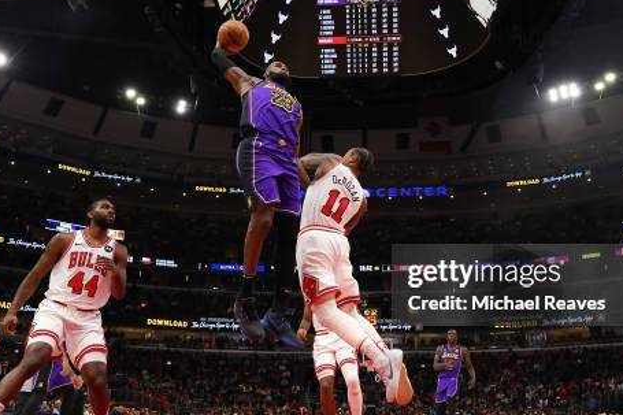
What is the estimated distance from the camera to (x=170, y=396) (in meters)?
33.6

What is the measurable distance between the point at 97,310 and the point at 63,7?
2274 cm

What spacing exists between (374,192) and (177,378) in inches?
556

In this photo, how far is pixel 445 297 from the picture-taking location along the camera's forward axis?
81.7 ft

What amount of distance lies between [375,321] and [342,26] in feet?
82.5

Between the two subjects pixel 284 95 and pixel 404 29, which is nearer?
pixel 284 95

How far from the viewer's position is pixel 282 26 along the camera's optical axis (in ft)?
49.4

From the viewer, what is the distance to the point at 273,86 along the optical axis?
5.61m

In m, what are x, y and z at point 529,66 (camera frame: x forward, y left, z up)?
(22.84, -6.99, 4.53)

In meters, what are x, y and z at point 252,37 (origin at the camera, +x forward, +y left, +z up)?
(14.83, 1.23, 3.54)

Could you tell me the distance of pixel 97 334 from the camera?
6155 mm

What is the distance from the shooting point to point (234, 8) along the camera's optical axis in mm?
14301

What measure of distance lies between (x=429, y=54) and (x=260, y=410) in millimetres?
19915

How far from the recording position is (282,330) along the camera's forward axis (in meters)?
5.62

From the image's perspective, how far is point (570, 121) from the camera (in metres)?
36.2

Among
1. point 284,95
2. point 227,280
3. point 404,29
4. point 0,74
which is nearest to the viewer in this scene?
point 284,95

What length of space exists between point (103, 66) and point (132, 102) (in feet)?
14.3

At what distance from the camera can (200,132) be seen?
3905cm

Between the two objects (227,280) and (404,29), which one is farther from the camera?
(227,280)

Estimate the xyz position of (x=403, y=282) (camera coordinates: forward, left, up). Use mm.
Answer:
(36156, -4628, -3794)

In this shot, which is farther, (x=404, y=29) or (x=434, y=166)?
(x=434, y=166)

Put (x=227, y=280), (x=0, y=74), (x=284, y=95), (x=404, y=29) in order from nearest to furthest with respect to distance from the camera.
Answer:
(x=284, y=95) < (x=404, y=29) < (x=0, y=74) < (x=227, y=280)

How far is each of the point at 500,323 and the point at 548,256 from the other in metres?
4.91
